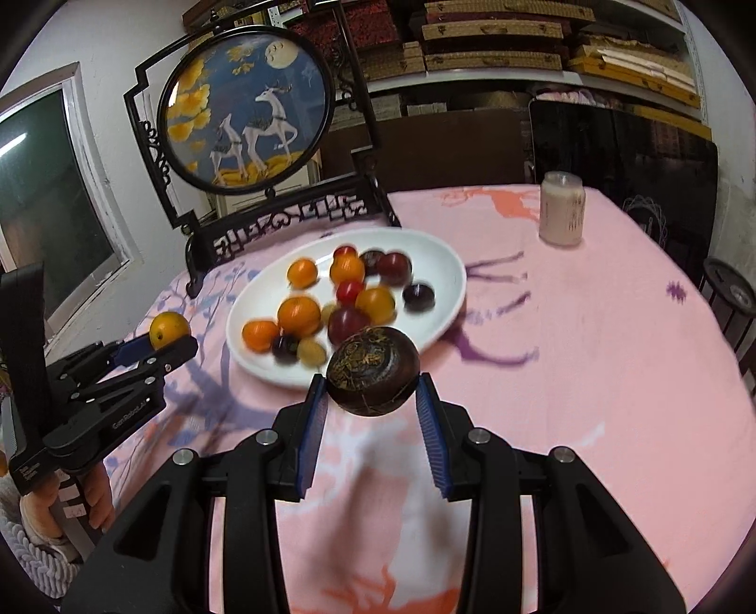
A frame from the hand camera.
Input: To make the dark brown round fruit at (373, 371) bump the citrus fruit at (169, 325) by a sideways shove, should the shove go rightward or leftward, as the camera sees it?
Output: Leftward
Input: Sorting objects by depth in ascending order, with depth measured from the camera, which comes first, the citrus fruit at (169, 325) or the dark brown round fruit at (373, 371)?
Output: The dark brown round fruit
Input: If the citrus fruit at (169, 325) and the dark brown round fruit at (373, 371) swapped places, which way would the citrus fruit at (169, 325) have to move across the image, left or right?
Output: Right
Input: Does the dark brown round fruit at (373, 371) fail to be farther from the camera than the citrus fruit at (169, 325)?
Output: Yes
